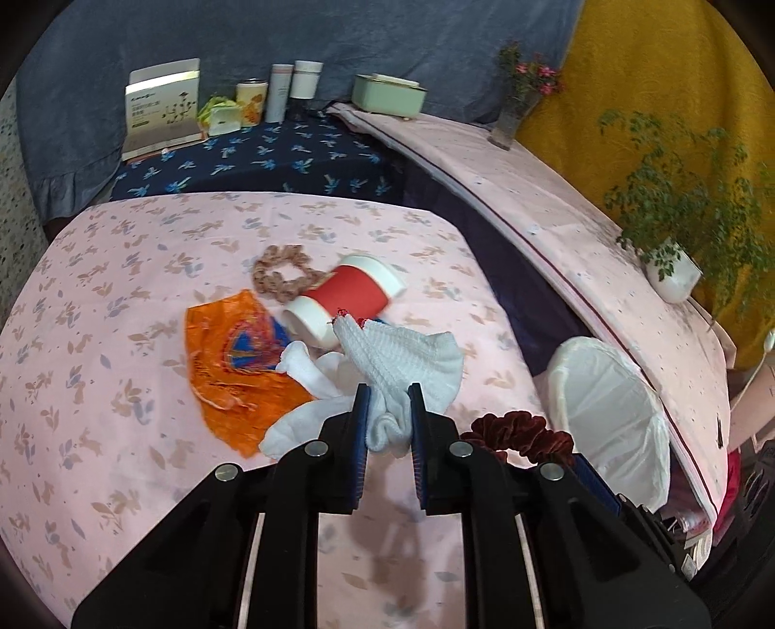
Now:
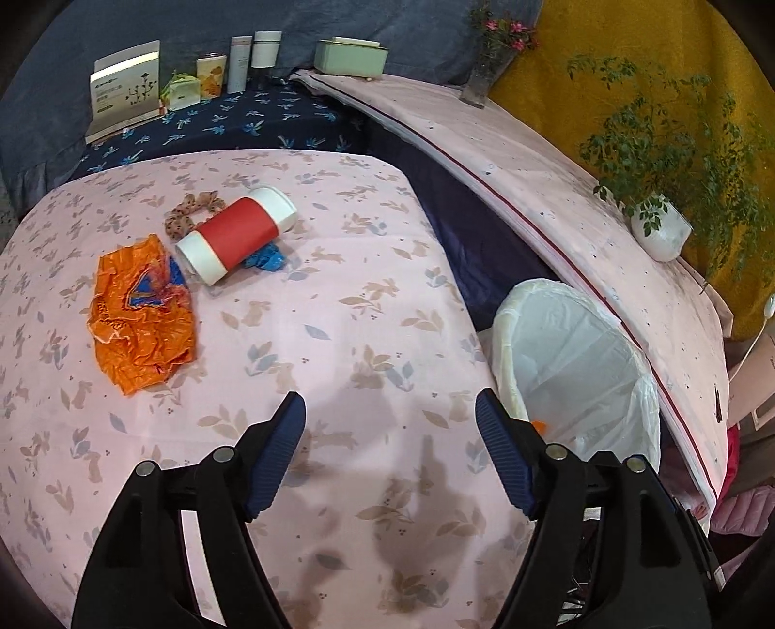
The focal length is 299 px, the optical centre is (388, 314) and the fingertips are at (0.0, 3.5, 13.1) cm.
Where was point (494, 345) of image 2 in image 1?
[550, 397]
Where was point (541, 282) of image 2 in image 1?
[581, 340]
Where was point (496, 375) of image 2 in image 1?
[553, 422]
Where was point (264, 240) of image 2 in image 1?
[376, 310]
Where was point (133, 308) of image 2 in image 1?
[247, 372]
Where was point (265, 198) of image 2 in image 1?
[373, 269]
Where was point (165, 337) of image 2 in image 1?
[285, 402]
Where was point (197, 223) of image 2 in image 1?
[292, 281]
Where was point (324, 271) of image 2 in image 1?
[417, 336]
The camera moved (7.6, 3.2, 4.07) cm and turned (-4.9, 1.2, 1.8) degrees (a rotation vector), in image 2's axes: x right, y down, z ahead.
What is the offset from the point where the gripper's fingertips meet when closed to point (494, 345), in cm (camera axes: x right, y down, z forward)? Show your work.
In image 1: (550, 397)
Lens distortion: too large to triangulate
Depth: about 23.5 cm
Right of the camera: about 8.8 cm
Down from the camera: about 2.6 cm
From the fingertips = (right, down, depth) - fingertips = (8.8, 2.6, 23.5) - (0.0, 3.5, 13.1) = (8.8, -0.9, 10.4) cm
Between the fingers? no
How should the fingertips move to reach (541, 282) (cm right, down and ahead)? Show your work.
In image 1: (581, 340)
Lens distortion: too large to triangulate
Depth: about 29.1 cm
Right of the camera: about 16.5 cm
Down from the camera: about -3.4 cm
From the fingertips = (right, down, depth) - fingertips = (16.5, -3.4, 29.1) - (0.0, 3.5, 13.1) = (16.5, -6.9, 16.0) cm
Between the fingers? no
